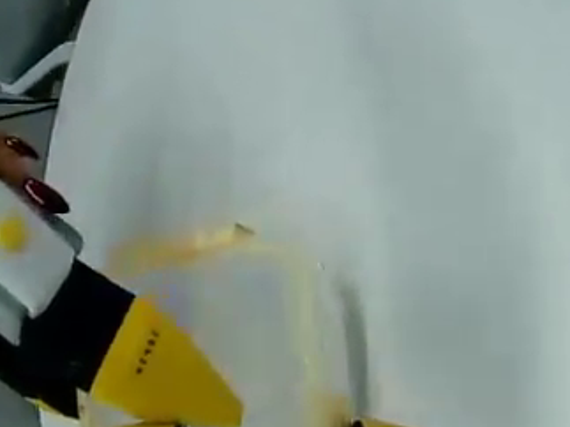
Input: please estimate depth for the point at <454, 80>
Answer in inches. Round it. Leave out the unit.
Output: 7
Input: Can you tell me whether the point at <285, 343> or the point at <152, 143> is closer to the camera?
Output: point at <285, 343>
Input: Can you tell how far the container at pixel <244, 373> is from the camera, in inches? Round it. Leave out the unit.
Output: 7
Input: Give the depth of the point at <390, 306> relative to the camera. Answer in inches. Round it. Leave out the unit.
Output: 7
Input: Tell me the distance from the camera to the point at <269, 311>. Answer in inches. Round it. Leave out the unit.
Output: 7
